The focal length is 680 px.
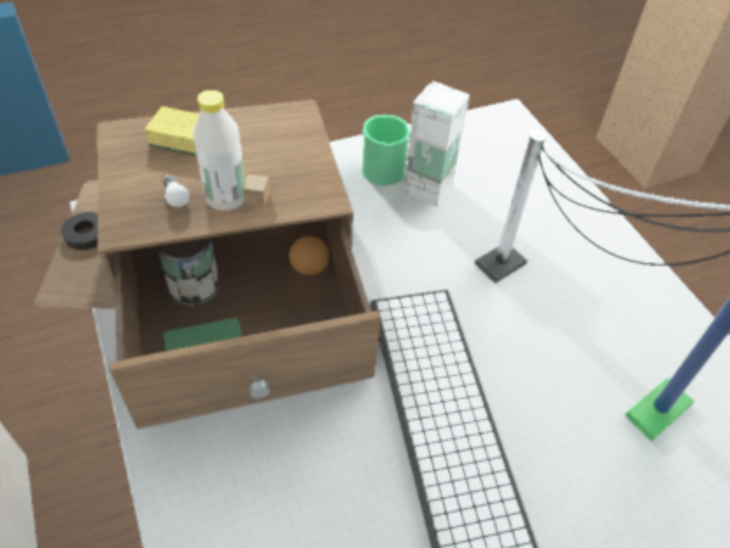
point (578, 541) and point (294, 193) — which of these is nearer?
point (578, 541)

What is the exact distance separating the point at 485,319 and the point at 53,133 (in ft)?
5.923

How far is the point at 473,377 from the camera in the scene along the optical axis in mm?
992

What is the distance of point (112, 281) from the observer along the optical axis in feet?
3.194

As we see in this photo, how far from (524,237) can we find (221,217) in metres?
0.538

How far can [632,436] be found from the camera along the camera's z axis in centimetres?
95.8

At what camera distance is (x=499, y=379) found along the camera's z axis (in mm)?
1011

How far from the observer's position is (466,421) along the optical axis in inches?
37.29

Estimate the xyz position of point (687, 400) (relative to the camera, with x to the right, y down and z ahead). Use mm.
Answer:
(477, 187, 981)

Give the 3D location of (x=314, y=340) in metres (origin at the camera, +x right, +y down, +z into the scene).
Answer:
(-0.064, 0.085, 0.881)

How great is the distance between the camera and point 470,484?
891mm

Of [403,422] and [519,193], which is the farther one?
[519,193]

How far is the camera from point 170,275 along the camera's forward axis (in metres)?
1.013

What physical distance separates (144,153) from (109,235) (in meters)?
0.170

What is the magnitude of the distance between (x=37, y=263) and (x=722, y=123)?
2325 mm

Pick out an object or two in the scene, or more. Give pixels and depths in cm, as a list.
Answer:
- keyboard [452,443]: 92.5 cm
- box [435,142]: 113.1 cm
- sponge [172,132]: 103.1 cm
- mug [386,158]: 121.3 cm

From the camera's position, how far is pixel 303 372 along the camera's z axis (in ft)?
3.063
